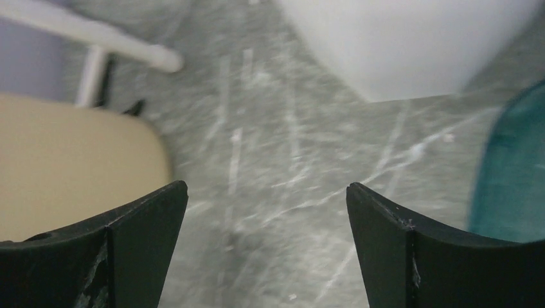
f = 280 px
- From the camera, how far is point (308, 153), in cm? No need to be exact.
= 35
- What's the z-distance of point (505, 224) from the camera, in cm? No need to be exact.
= 26
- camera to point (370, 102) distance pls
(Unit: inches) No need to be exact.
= 13
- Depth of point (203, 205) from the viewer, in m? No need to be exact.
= 0.43
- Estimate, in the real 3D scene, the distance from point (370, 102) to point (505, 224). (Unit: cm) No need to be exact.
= 18
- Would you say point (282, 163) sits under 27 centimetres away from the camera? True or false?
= false
